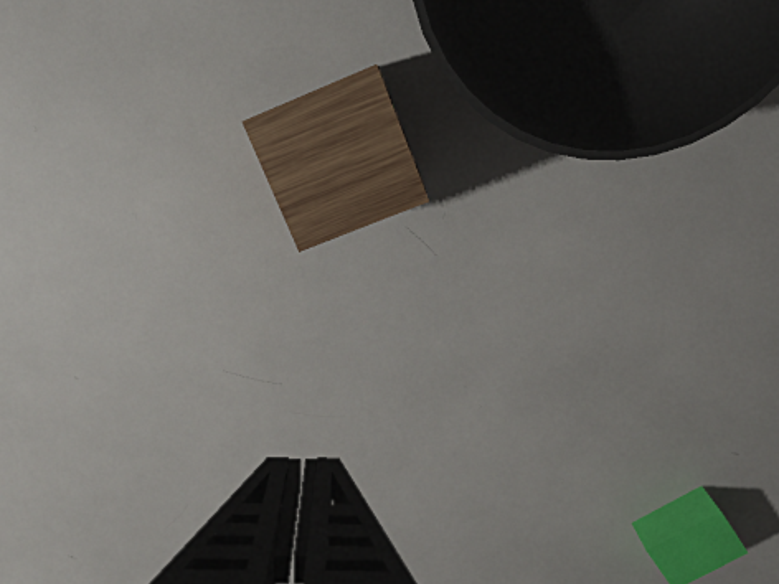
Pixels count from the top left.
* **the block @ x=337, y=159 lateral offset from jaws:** 5 mm to the right
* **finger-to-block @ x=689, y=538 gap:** 230 mm
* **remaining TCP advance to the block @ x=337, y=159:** 111 mm
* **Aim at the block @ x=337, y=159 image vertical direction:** Up
